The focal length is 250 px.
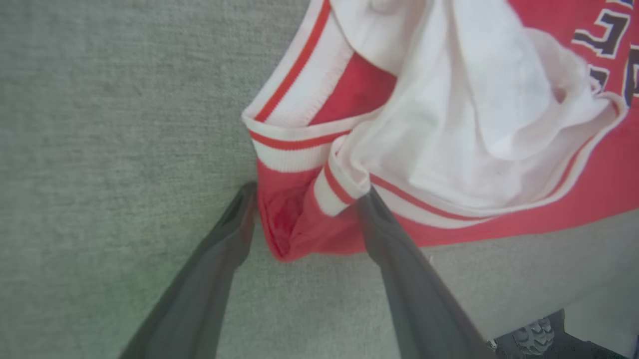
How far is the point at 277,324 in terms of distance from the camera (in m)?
0.110

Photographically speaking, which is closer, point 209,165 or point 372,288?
point 209,165

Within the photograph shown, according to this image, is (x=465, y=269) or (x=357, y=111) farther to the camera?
(x=465, y=269)

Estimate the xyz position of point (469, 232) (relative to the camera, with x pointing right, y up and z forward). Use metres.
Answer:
(0.080, -0.034, 0.129)

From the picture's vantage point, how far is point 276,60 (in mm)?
91

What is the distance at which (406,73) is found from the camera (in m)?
0.087

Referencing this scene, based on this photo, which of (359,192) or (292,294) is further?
(292,294)

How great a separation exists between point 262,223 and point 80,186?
62 mm

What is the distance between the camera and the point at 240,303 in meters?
0.102

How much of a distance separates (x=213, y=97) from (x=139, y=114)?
25 millimetres

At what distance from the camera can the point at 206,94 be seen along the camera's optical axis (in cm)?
8.6

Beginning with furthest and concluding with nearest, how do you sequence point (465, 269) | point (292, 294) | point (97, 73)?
point (465, 269) → point (292, 294) → point (97, 73)

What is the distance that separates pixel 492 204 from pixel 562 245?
114 millimetres

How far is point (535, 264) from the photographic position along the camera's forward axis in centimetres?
16.0

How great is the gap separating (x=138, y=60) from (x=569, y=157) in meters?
0.201

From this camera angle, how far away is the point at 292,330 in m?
0.114

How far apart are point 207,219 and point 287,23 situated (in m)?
0.079

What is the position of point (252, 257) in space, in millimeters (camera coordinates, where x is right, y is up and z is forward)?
(-27, -36, 100)

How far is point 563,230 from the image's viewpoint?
0.534ft

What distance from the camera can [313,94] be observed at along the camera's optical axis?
0.305 feet

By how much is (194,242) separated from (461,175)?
11.1cm

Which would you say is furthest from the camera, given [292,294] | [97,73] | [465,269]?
[465,269]

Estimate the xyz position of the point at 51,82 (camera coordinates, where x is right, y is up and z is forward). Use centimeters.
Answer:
(-8.6, 2.8, 7.4)
